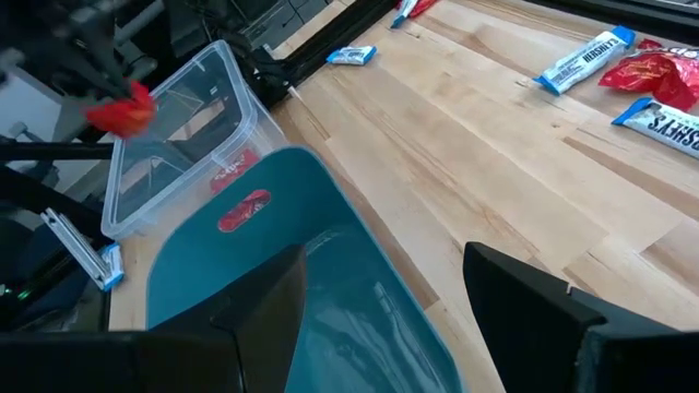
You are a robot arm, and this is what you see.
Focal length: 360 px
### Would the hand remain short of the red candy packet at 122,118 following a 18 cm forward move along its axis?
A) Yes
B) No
A) Yes

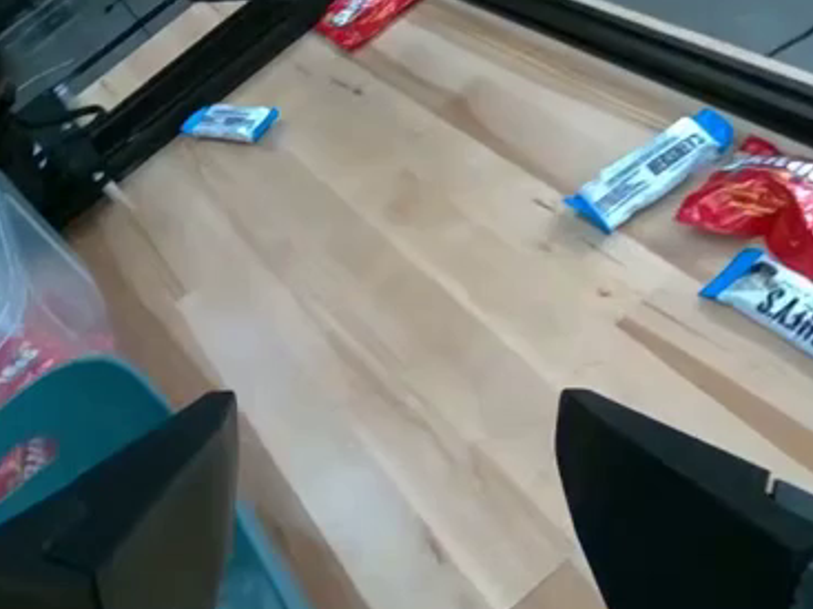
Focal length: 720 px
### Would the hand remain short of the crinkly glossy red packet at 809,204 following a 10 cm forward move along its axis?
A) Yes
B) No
A) Yes

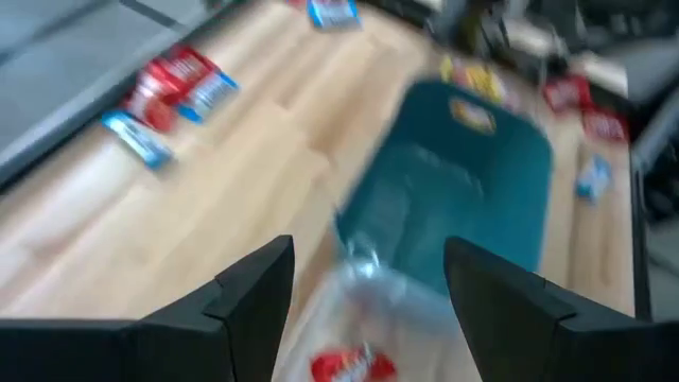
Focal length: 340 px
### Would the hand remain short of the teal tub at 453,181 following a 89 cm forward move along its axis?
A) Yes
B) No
B) No

